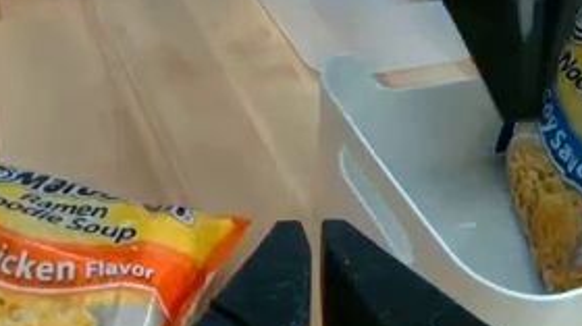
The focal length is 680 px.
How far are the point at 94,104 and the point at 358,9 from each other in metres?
0.206

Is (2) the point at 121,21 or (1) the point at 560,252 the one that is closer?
(1) the point at 560,252

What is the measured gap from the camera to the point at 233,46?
0.433 meters

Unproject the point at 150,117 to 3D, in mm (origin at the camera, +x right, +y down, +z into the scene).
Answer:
(-78, -25, 369)

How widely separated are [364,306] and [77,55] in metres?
0.366

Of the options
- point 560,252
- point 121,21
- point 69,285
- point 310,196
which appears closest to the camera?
point 69,285

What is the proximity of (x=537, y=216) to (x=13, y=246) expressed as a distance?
222 mm

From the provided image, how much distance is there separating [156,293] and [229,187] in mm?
109

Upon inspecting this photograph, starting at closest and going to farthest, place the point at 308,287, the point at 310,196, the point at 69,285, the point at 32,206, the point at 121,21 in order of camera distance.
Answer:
1. the point at 308,287
2. the point at 69,285
3. the point at 32,206
4. the point at 310,196
5. the point at 121,21

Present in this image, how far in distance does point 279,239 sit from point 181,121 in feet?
0.926

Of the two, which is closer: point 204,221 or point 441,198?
point 204,221

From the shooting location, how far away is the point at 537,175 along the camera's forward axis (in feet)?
1.030

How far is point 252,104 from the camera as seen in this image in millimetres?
390

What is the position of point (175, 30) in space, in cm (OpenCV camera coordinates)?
(-7.7, -8.8, 44.1)

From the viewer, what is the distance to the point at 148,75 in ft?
1.310

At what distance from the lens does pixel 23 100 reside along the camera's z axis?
367 mm

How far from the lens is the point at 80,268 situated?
232mm

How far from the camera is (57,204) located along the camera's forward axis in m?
0.261

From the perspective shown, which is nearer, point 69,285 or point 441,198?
point 69,285

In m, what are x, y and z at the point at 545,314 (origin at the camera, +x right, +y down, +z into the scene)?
(0.077, 0.046, 0.212)

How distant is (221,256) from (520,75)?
13.2 centimetres

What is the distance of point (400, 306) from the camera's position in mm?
76

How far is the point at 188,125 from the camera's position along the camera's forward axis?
1.208ft
